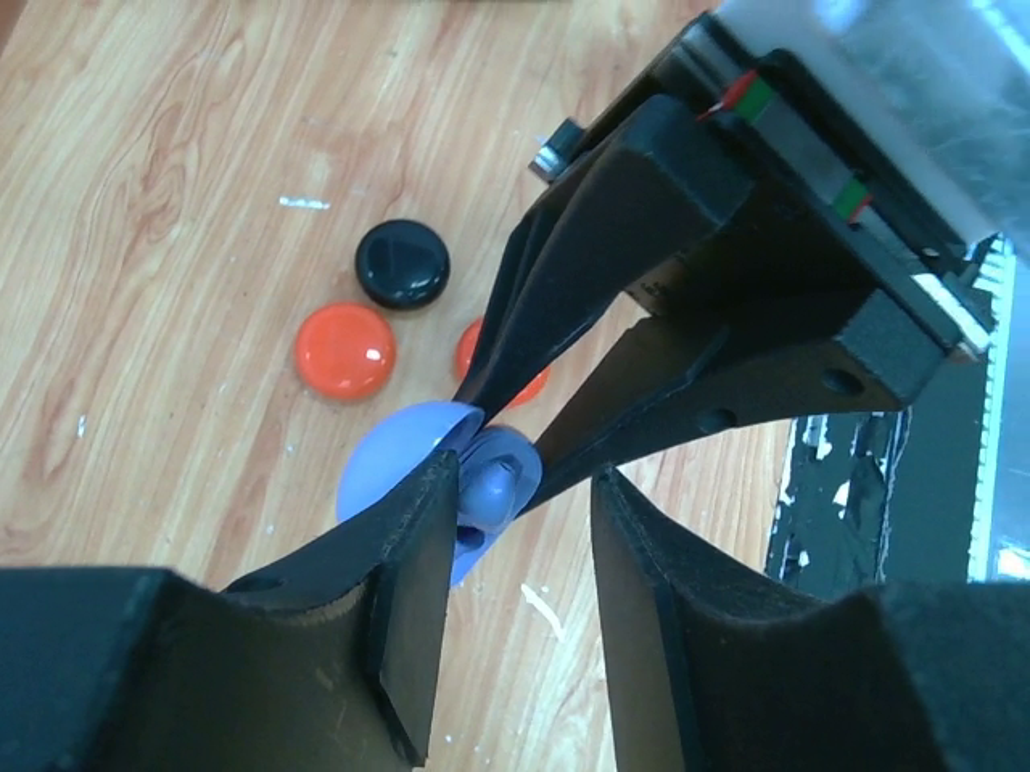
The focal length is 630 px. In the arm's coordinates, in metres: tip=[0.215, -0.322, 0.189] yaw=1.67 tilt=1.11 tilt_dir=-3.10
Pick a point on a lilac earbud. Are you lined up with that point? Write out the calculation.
Lilac earbud: pixel (502, 470)
Where the gripper would land, going straight down: (517, 474)
Offset right in the picture ≈ -0.004 m
Offset up in the picture ≈ 0.000 m
Picture right, in the arm's axes = (cos(yaw), sin(yaw)) = (cos(1.67), sin(1.67)) = (-0.099, 0.995)
Picture up, in the arm's axes = (-sin(yaw), cos(yaw)) = (-0.995, -0.099)
Move = offset right * picture right + offset up * picture up = -0.004 * (-0.099, 0.995) + 0.000 * (-0.995, -0.099) = (0.000, -0.004) m
Goal = tip + move = (0.215, -0.322) + (0.000, -0.004) = (0.215, -0.326) m
Length of the move = sqrt(0.000^2 + (-0.004)^2) = 0.004 m
Lined up (within 0.02 m)? 0.004 < 0.02, so yes
